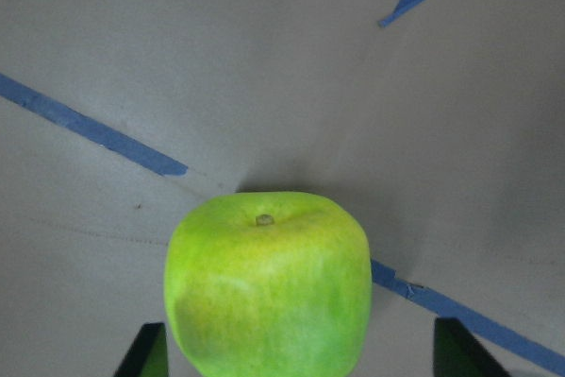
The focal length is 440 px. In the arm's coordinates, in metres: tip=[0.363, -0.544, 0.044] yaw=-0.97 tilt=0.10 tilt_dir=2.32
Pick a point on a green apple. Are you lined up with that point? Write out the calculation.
Green apple: at (268, 284)
Spot straight below the gripper: (297, 330)
Offset right in the image ≈ -0.009 m
Offset up in the image ≈ 0.024 m
Image right, in the arm's axes = (cos(yaw), sin(yaw)) = (cos(-0.97), sin(-0.97)) = (0.565, -0.825)
Image up, in the arm's axes = (-sin(yaw), cos(yaw)) = (0.825, 0.565)
Move = offset right × image right + offset up × image up = -0.009 × (0.565, -0.825) + 0.024 × (0.825, 0.565) = (0.015, 0.021) m
Goal = tip + move = (0.363, -0.544) + (0.015, 0.021) = (0.378, -0.523) m
Length of the move = √(0.015² + 0.021²) = 0.026 m
Lined up (within 0.02 m)? 0.026 ≥ 0.02, so no
